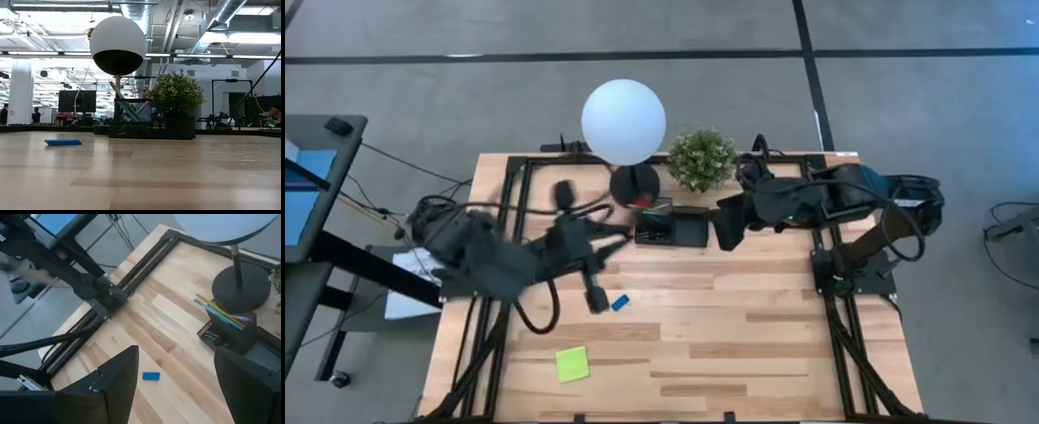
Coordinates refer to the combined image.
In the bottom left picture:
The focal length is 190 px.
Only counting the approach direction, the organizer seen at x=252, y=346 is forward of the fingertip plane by 12.4 in.
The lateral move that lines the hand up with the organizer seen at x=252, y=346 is 8.5 in to the right.
